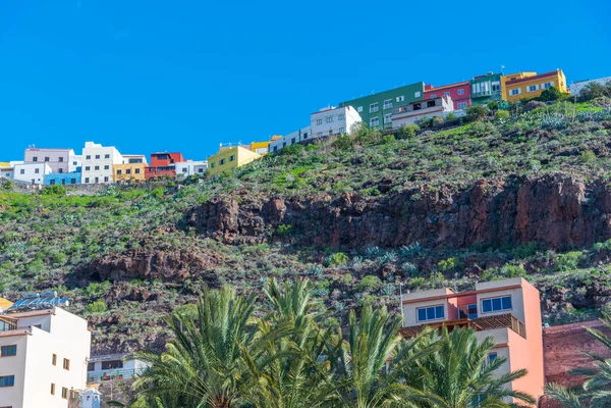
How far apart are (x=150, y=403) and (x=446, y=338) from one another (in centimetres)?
1160

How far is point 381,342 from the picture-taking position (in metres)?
40.2

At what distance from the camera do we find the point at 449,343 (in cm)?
3978

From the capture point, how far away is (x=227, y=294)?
4166 cm

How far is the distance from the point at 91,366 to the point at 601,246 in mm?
34716

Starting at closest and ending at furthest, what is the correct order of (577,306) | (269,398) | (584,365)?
(269,398) < (584,365) < (577,306)

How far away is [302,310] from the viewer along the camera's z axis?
1767 inches

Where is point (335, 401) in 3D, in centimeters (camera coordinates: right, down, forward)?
(111, 726, 3988)

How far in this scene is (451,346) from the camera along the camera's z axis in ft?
130

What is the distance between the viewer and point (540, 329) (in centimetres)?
5494

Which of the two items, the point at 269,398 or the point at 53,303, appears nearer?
the point at 269,398

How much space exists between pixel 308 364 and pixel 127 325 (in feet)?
119

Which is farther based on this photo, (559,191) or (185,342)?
(559,191)

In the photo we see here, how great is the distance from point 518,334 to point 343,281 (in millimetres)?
30351

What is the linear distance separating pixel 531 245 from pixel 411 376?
3989cm

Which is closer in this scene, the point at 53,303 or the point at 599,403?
the point at 599,403

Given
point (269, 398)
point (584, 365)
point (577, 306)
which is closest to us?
point (269, 398)

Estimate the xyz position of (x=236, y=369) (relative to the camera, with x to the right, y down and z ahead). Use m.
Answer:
(-2.56, 6.17, 40.34)

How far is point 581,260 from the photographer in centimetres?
7281

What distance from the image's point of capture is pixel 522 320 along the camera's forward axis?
52.1m

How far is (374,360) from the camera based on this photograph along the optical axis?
39.7 m

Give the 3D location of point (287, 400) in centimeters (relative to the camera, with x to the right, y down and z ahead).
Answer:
(-64, 705, 3888)

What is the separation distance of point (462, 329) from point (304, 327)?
6.08 m
